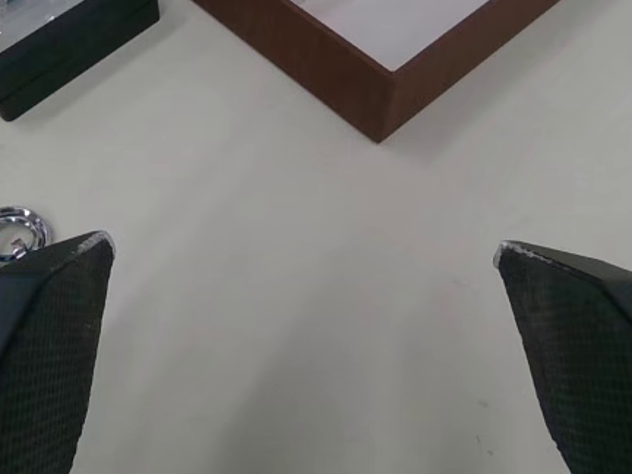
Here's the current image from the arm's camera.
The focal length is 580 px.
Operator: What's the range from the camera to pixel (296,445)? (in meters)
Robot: 0.131 m, roughly.
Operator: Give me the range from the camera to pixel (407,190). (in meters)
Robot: It's about 0.169 m away.
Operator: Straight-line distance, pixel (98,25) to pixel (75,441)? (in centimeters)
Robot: They're about 14.5 cm apart.
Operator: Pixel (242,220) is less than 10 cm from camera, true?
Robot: no
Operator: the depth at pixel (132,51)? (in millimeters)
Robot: Pixel (132,51) sits about 192 mm away.
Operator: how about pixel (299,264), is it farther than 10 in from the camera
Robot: no
